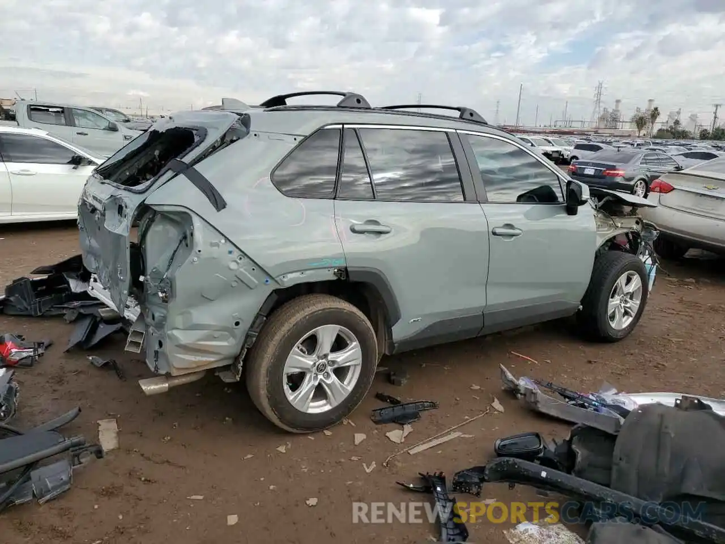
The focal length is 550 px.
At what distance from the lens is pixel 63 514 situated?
2.69 meters

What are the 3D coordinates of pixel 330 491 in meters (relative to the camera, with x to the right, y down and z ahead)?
(-0.17, 1.16, 2.93)

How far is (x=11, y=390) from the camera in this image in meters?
3.37

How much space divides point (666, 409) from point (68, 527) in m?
2.96

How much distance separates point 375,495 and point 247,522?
668 millimetres

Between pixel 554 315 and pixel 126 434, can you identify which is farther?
pixel 554 315

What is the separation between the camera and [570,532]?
2.66 meters

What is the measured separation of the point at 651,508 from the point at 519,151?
267cm

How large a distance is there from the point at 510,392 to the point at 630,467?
147cm

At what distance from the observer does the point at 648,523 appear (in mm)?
2332

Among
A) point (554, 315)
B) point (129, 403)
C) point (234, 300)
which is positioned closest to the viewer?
point (234, 300)

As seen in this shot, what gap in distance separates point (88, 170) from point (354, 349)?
23.5ft

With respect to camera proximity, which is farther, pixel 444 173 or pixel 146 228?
pixel 444 173

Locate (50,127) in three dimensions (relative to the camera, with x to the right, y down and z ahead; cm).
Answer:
(-781, -362, 1384)

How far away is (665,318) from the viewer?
5883 mm

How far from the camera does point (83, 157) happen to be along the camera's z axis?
28.7 feet

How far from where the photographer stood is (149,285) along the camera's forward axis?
2.94 m

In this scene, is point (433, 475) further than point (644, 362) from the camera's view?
No

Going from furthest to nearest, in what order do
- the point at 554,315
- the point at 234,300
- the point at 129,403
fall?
the point at 554,315 > the point at 129,403 > the point at 234,300

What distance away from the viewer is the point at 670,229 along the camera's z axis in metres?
7.43

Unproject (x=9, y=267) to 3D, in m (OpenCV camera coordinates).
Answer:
(-4.23, -0.05, 6.64)

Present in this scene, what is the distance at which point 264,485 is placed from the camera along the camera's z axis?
2.95 m

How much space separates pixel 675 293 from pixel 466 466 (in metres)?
5.04
